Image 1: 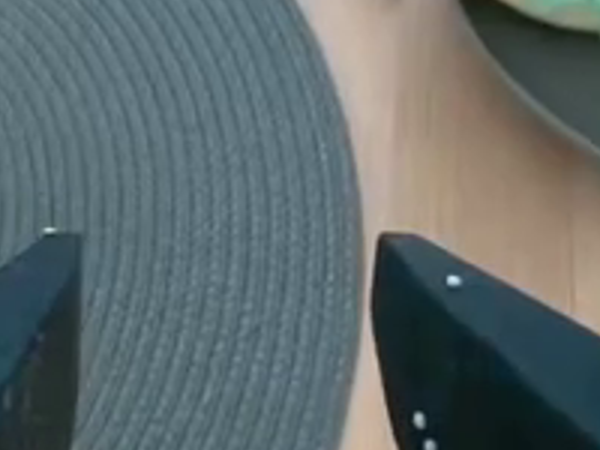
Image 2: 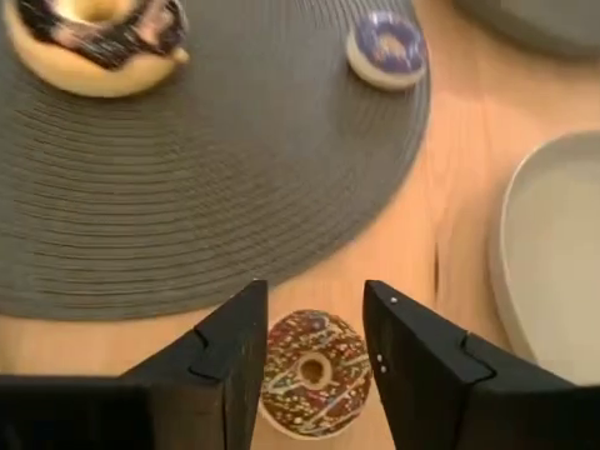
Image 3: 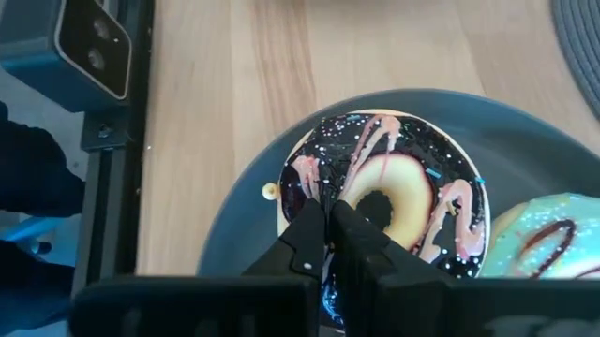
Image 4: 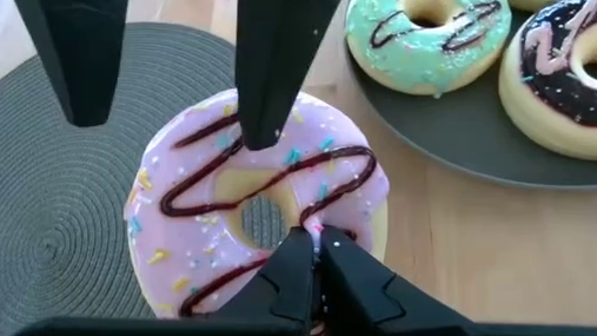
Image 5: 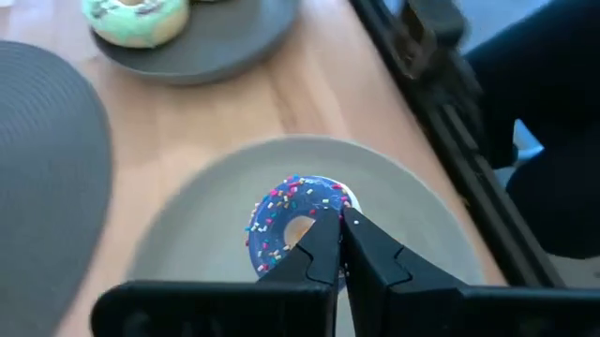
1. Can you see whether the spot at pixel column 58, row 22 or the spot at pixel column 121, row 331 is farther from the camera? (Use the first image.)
The spot at pixel column 58, row 22
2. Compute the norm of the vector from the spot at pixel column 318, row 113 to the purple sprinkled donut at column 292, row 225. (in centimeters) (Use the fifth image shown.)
14.6 centimetres
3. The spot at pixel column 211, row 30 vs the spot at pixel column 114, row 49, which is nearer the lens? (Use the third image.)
The spot at pixel column 114, row 49
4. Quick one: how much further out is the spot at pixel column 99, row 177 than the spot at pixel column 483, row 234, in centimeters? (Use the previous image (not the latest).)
6.6 centimetres
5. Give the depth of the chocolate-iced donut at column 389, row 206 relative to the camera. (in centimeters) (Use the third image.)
11.0 centimetres
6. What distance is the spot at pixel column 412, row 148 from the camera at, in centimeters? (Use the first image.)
29.1 centimetres
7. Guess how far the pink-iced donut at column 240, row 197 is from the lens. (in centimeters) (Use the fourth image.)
11.5 centimetres
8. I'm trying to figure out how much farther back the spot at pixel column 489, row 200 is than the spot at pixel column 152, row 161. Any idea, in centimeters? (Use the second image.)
4.4 centimetres
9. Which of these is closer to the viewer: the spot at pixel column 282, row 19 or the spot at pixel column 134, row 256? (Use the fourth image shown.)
The spot at pixel column 282, row 19
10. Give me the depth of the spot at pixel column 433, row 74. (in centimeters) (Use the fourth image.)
19.6 centimetres
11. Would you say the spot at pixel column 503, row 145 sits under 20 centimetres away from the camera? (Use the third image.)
Yes
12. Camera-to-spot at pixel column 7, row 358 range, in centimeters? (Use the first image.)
7.6 centimetres
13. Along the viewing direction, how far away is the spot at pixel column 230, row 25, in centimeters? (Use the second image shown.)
25.3 centimetres
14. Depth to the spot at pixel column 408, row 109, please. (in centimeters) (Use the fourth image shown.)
21.3 centimetres
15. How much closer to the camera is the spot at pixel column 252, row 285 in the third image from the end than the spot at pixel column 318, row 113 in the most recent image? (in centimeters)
21.4 centimetres
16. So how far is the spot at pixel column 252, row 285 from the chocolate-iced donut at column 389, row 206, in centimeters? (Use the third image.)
8.5 centimetres
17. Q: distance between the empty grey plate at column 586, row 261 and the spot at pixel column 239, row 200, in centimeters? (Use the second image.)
19.9 centimetres
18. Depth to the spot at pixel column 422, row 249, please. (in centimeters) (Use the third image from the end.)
10.1 centimetres
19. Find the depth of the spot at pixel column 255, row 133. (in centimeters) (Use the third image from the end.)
16.0 centimetres
